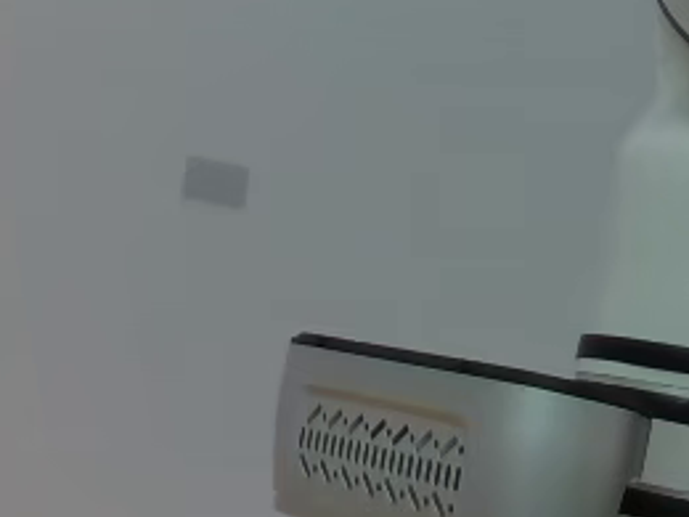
what is distance of point (306, 316) to the camera
(in mm) Leave out the unit. 743
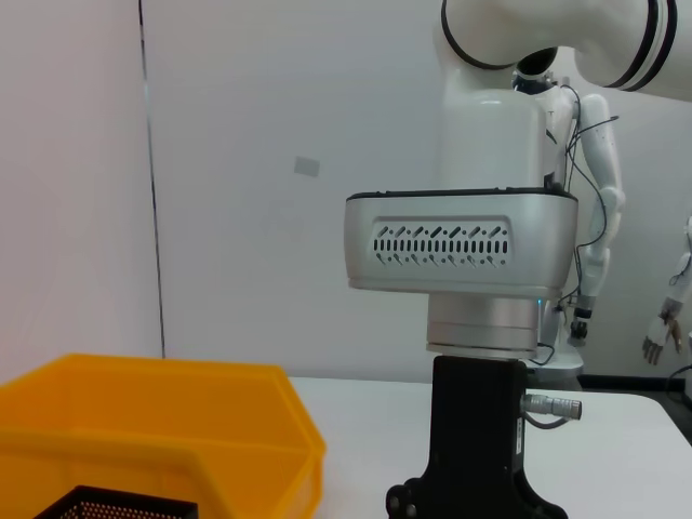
what is distance of point (210, 495) to the camera
(in mm) Leave out the unit. 365
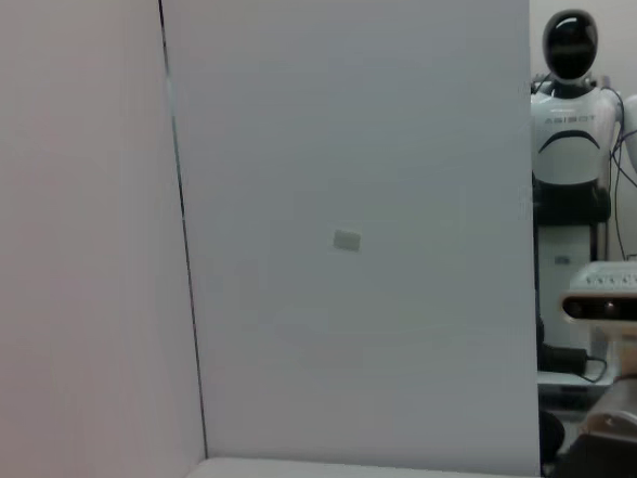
what is distance of point (256, 79) to the camera
(in mm) Leave out the unit. 736
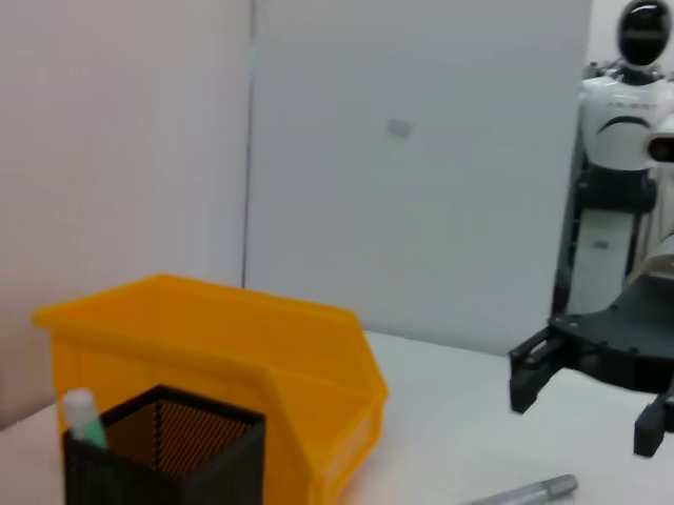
what is distance of point (455, 412) to the camera
(in mm) Leave out the unit. 614
